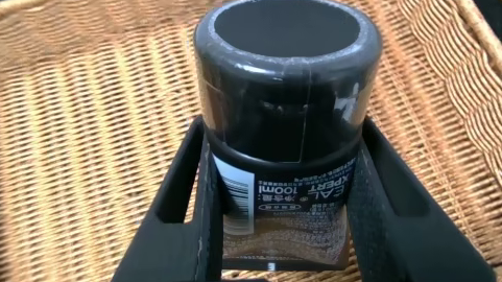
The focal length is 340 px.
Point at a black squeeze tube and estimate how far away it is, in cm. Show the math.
Location: (284, 165)
Endpoints: (206, 132), (359, 132)
Apparent size = 359 - 206 = 153 px
True size ≈ 4.3 cm
Distance = focal length × true size / apparent size = 340 × 4.3 / 153 = 9.6 cm
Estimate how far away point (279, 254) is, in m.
0.12
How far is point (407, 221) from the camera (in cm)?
7.6
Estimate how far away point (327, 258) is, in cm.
11.8
